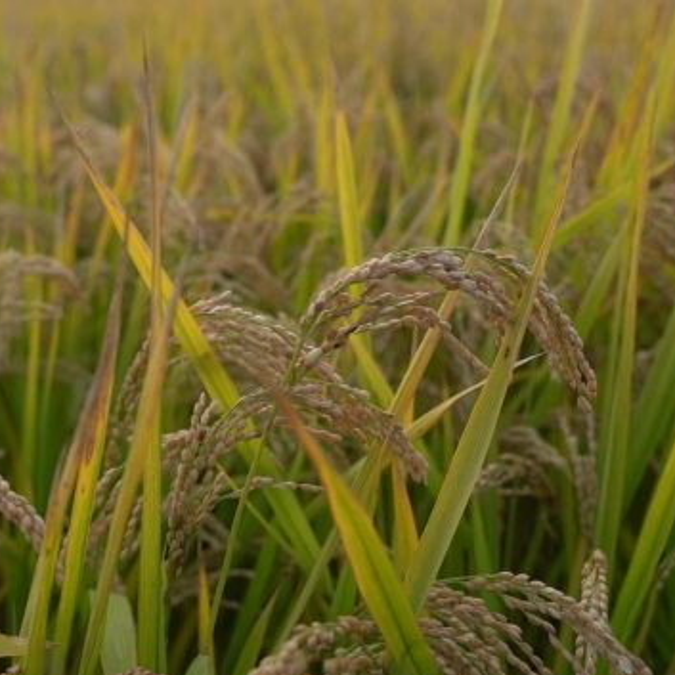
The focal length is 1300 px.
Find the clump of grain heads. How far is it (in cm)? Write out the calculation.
Location: (452, 276)
Edges: (322, 287), (574, 329)
Size in pixels = √((574 - 322)² + (329 - 287)²) = 255 px
Real size ≈ 13.0 cm
Depth = focal length × real size / size in pixels = 1300 × 13.0 / 255 = 66.3 cm
